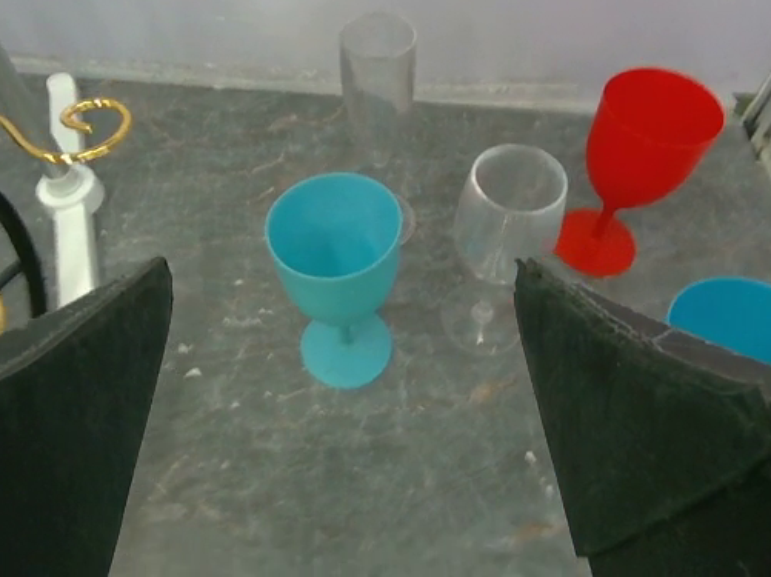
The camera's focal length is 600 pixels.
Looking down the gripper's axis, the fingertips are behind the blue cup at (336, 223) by 17.6cm.
